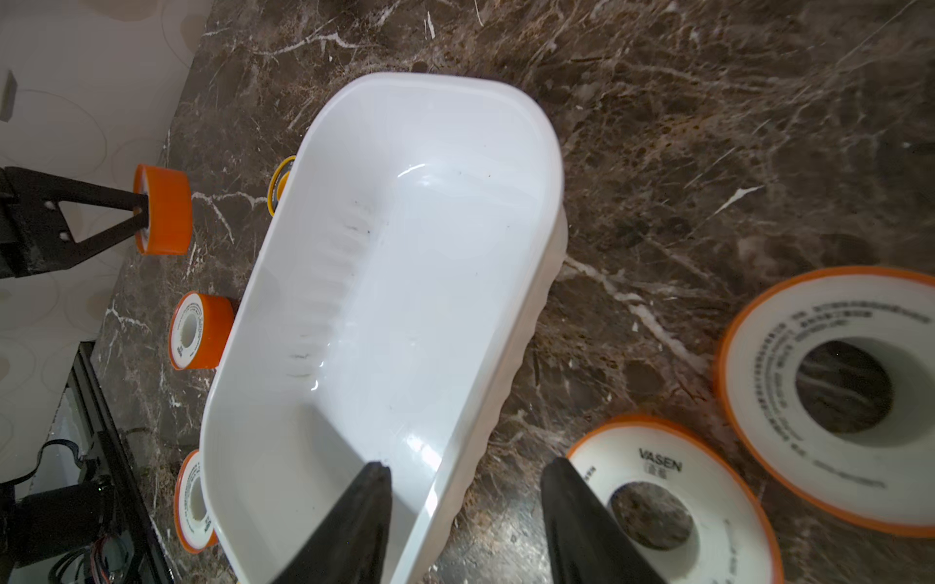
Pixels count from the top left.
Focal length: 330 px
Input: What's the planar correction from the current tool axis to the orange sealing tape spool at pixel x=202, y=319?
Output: Left by 25 centimeters / down by 7 centimeters
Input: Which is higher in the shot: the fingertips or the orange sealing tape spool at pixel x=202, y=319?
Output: The orange sealing tape spool at pixel x=202, y=319
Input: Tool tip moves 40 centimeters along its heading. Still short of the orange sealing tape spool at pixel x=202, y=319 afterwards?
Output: Nope
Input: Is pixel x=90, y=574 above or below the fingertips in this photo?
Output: Below
